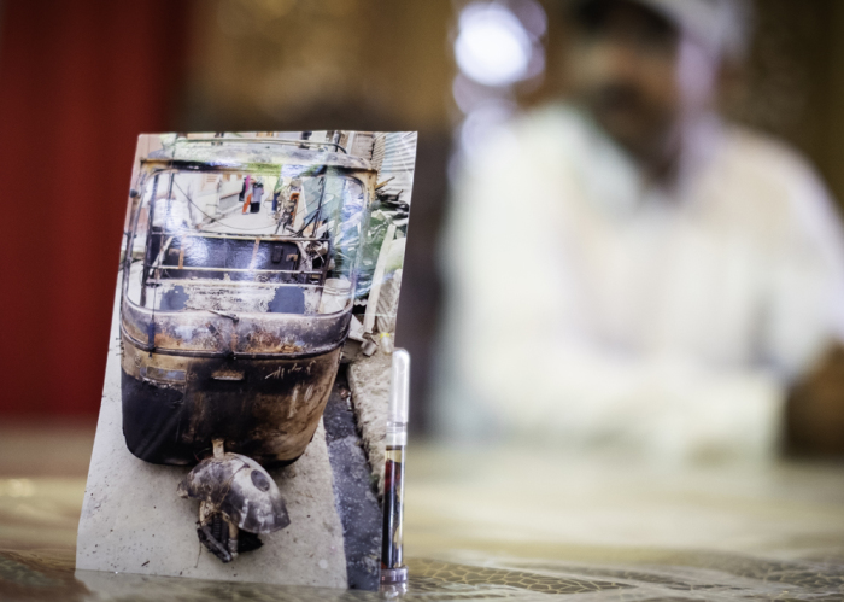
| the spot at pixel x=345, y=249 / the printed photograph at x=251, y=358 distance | 1.9in |
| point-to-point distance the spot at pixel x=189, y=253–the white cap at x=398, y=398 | 3.4in |
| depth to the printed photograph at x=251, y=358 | 14.0in |
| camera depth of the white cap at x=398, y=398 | 14.3in |
